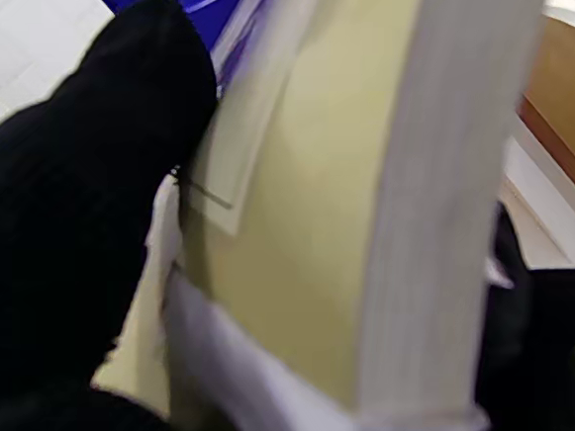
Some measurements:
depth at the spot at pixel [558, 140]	0.627 m.
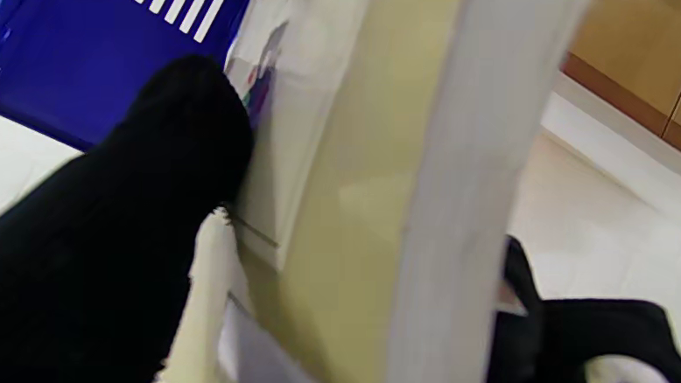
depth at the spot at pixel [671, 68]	0.517 m.
